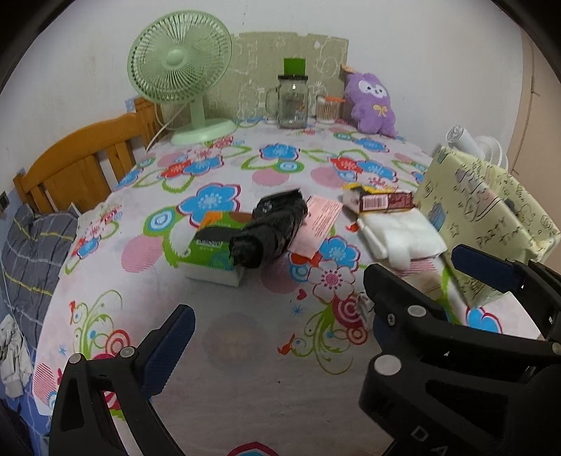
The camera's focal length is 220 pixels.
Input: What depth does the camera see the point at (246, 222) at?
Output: around 19.5 centimeters
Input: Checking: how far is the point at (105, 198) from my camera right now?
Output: around 60.9 centimeters
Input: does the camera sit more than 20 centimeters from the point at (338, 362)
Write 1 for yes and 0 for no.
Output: 0
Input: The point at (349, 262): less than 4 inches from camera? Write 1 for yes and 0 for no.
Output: 0
